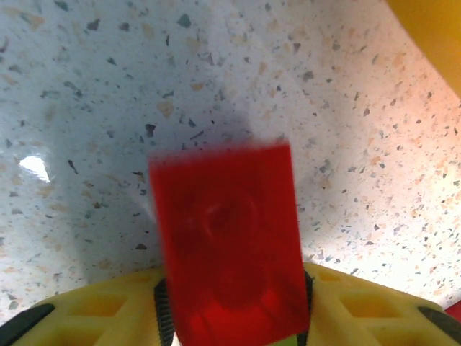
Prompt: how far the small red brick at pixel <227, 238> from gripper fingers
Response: Around 0.033 m to the small red brick at pixel <227, 238>.

